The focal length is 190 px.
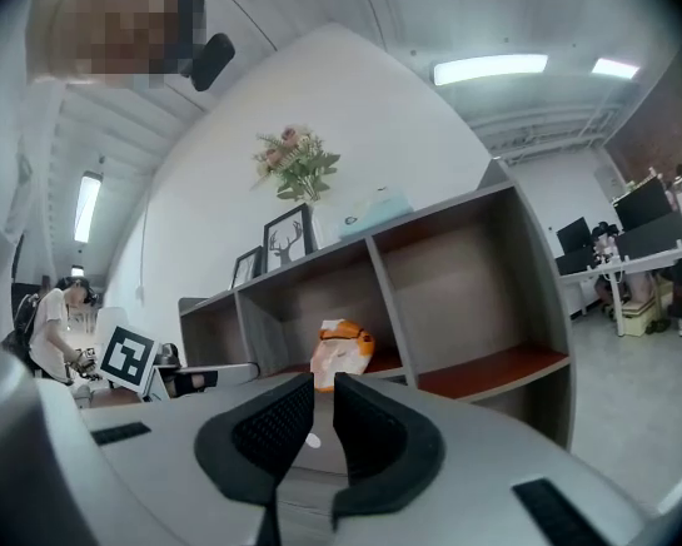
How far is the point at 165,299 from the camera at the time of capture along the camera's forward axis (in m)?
0.799

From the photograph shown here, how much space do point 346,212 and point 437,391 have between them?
14.03 inches

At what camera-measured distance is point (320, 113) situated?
0.564 meters

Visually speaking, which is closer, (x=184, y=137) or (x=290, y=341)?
(x=290, y=341)

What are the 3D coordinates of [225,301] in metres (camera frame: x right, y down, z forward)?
(-0.305, 0.074, 0.446)

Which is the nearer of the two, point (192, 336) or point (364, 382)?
point (364, 382)

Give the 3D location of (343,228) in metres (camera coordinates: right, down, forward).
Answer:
(0.005, -0.079, 0.333)

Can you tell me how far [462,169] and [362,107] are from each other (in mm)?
385

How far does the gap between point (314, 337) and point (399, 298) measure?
0.227m

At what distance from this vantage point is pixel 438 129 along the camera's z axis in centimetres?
41.5

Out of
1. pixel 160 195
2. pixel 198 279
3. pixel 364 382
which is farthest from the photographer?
pixel 160 195

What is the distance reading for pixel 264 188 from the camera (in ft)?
1.977

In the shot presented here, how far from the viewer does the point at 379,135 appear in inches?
18.59

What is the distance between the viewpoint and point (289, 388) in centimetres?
8.1

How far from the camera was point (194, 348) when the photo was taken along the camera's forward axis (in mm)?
488

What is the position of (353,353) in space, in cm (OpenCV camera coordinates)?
(2.0, 12.0, 26.7)

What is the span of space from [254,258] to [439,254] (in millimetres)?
494

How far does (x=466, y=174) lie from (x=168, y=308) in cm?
135.8

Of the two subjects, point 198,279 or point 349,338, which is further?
point 198,279

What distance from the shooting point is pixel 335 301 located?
1.462 ft

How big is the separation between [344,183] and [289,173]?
0.555 feet

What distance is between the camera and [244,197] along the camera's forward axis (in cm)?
63.7

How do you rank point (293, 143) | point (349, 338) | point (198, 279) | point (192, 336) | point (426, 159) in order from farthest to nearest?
point (198, 279) → point (192, 336) → point (426, 159) → point (293, 143) → point (349, 338)
